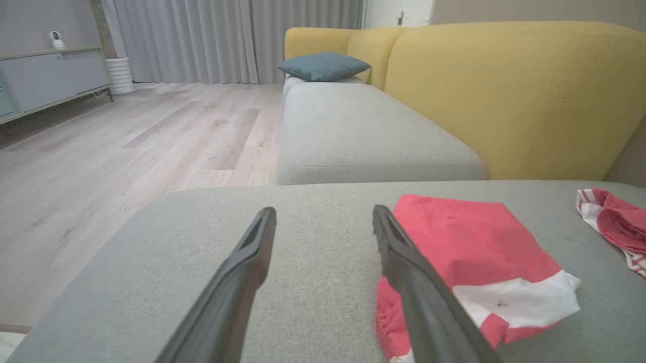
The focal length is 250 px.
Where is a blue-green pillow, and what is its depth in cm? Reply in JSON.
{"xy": [324, 67], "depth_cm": 154.3}
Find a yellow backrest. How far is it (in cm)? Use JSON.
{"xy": [528, 86], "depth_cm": 57.6}
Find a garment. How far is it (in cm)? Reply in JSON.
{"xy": [512, 286], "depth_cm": 17.8}
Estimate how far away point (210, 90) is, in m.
2.936
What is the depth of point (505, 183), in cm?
47.8
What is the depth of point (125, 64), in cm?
255.5
